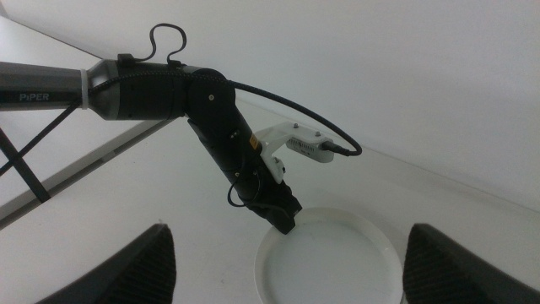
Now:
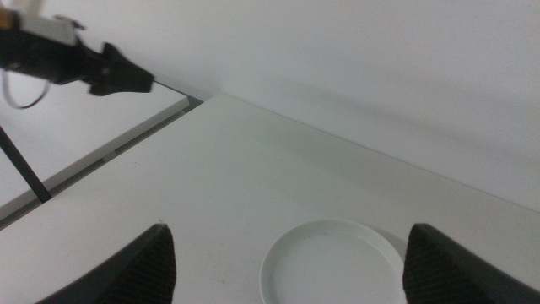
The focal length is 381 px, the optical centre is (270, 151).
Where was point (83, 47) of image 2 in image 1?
moved
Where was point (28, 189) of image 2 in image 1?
[27, 189]
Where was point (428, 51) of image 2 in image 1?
[426, 50]
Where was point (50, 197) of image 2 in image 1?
[49, 197]
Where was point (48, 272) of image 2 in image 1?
[47, 272]
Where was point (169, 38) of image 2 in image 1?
[168, 38]
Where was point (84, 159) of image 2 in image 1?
[83, 159]
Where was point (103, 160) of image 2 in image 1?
[102, 159]
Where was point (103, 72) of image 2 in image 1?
moved
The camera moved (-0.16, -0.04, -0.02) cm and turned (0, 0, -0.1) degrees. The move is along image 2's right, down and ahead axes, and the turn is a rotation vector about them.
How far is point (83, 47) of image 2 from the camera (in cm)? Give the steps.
Match in image 1: it moved, so can't triangulate
Depth: about 38.7 cm
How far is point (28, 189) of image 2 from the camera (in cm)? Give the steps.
Match in image 1: (27, 189)
Lens distortion: small
Without the rotation = (27, 189) rotated by (0, 0, 0.1) degrees = (27, 189)
Disparity in x = 27 - 28 = -1 px, too small to triangulate
Depth: about 69.4 cm
